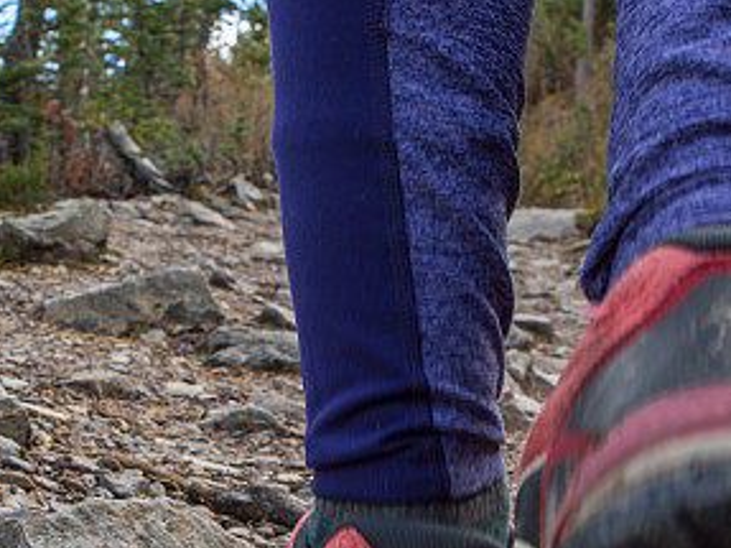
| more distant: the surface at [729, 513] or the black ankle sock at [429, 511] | the black ankle sock at [429, 511] |
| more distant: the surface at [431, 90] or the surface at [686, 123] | the surface at [431, 90] |
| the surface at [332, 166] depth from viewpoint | 42.8 cm |
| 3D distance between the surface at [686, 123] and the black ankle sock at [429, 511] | 14.8 cm |
